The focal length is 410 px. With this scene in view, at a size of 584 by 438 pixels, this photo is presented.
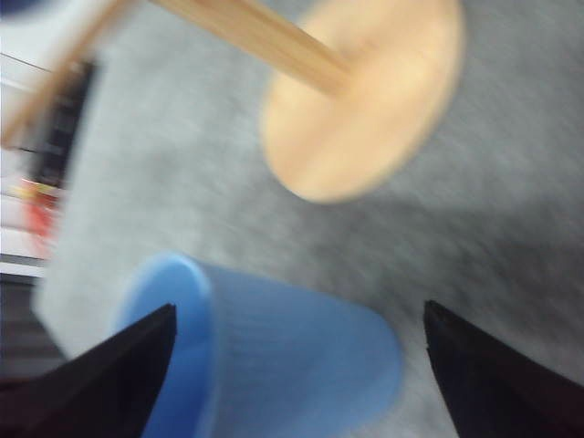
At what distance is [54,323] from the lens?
65.0 cm

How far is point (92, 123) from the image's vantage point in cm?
75.4

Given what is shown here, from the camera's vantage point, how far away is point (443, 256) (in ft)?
0.62

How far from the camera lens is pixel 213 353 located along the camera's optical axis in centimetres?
11.3

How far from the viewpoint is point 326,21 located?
27.0 centimetres

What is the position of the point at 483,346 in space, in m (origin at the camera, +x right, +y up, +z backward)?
(0.042, -0.030, -0.096)

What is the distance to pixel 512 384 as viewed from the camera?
0.08m

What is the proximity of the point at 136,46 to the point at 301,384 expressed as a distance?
66.1 cm

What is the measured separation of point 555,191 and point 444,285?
58 mm

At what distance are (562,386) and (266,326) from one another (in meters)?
0.08

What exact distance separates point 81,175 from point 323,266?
24.98 inches

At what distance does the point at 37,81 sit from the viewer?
0.16 metres

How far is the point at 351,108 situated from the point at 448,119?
5.6 cm

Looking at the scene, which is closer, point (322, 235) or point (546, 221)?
point (546, 221)

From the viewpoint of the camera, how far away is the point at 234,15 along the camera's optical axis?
0.20m

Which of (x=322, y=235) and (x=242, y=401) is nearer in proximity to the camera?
(x=242, y=401)

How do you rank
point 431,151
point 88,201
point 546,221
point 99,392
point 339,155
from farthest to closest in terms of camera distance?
point 88,201, point 339,155, point 431,151, point 546,221, point 99,392

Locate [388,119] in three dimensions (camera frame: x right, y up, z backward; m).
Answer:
(0.046, 0.051, -0.215)

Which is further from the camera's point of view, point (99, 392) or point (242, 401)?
point (242, 401)

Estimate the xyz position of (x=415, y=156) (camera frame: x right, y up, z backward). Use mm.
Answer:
(59, 31, -211)

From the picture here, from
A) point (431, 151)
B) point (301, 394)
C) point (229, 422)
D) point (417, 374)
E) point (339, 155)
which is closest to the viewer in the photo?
point (229, 422)

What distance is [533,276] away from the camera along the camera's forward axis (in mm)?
159

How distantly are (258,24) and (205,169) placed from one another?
0.20 metres
